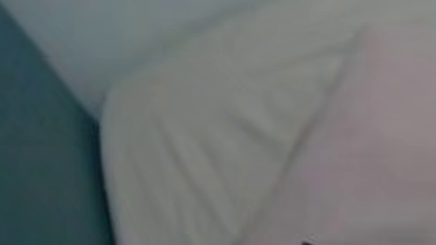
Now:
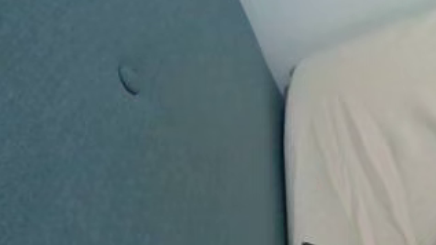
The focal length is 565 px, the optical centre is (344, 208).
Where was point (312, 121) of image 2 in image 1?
[131, 146]
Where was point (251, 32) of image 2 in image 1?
[49, 68]
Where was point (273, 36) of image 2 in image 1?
[77, 68]
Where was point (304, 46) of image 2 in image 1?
[113, 72]
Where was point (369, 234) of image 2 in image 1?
[198, 244]
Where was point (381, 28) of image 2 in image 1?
[187, 43]
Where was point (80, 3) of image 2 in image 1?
out of view
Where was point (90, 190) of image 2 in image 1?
out of view
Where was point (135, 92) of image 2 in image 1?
out of view
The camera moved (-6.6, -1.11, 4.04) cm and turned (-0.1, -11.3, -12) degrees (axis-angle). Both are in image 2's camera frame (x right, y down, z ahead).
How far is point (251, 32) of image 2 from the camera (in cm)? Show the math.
Match in image 1: (49, 68)
Lens distortion: small
Without the rotation = (49, 68) rotated by (0.1, 11.3, 12) degrees = (210, 34)
Shift in x = 210 − 251 = -41 px
Pixels from centre = 210 − 344 = -134 px
Depth = (focal length × move right − pixels from centre × move ahead) ÷ shift = (565 × (-6.6) − (-134) × 4.04) ÷ (-41) = (-3729 − (-541.36)) ÷ (-41) = -3187.64 ÷ (-41) = 77.7 cm
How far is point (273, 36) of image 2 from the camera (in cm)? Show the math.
Match in image 1: (77, 68)
Lens distortion: small
Without the rotation = (77, 68) rotated by (0.1, 11.3, 12) degrees = (234, 38)
Shift in x = 234 − 273 = -39 px
Pixels from centre = 234 − 344 = -110 px
Depth = (focal length × move right − pixels from centre × move ahead) ÷ shift = (565 × (-6.6) − (-110) × 4.04) ÷ (-39) = (-3729 − (-444.4)) ÷ (-39) = -3284.6 ÷ (-39) = 84.2 cm
